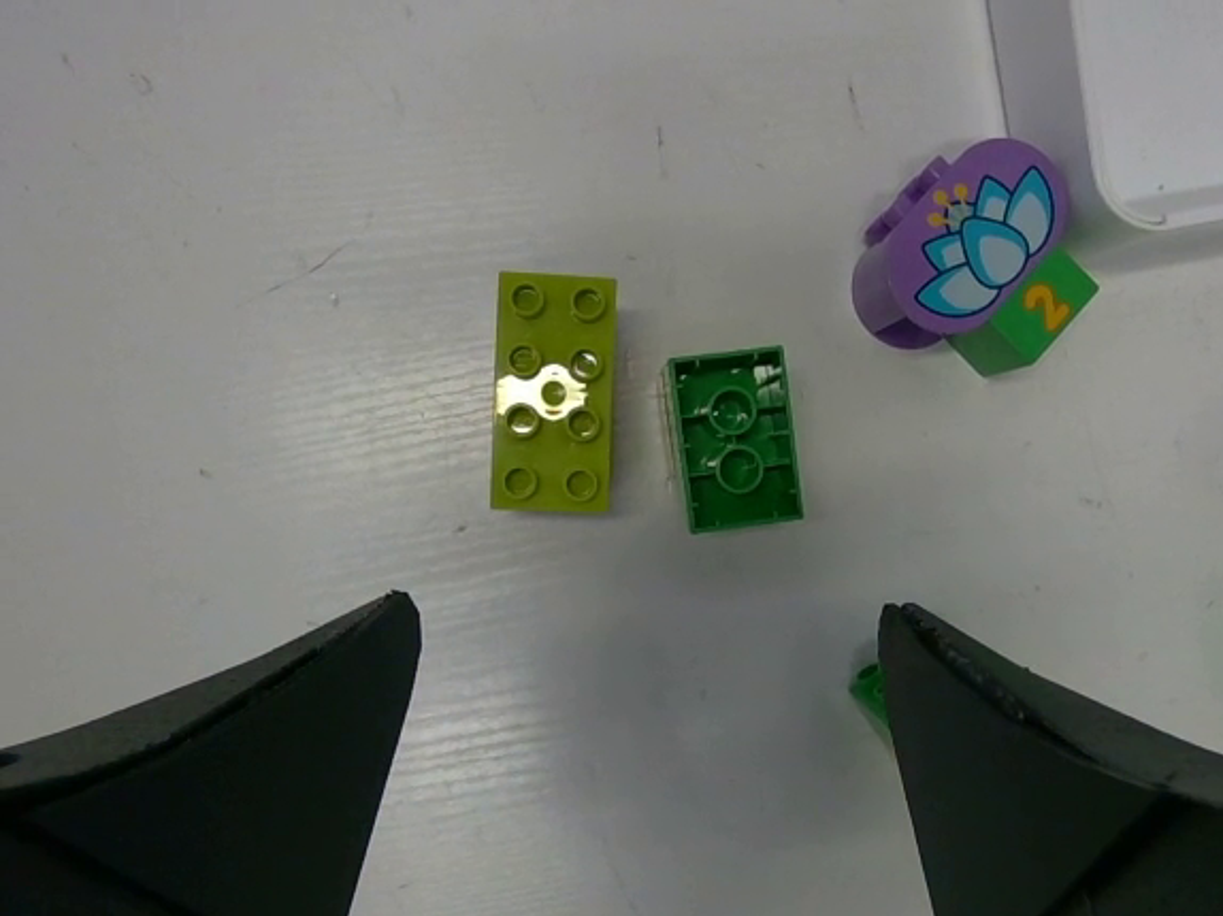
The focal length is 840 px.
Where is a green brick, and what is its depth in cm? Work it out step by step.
Position in the image: (1053, 297)
Endpoints: (1008, 296), (1049, 345)
Apparent size = √((1049 − 1008)² + (345 − 296)²) = 64 px
Physical size ≈ 1.9 cm
Distance from the camera = focal length × physical size ÷ apparent size = 840 × 1.9 ÷ 64 = 24.9 cm
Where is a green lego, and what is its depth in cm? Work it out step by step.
Position in the image: (557, 320)
Endpoints: (549, 509), (558, 275)
Apparent size = √((558 − 549)² + (509 − 275)²) = 234 px
Physical size ≈ 6.2 cm
Distance from the camera = focal length × physical size ÷ apparent size = 840 × 6.2 ÷ 234 = 22.3 cm
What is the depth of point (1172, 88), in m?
0.27
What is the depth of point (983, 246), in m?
0.24
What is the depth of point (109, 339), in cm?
24.6
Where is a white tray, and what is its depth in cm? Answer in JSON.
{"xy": [1185, 111], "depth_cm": 27.3}
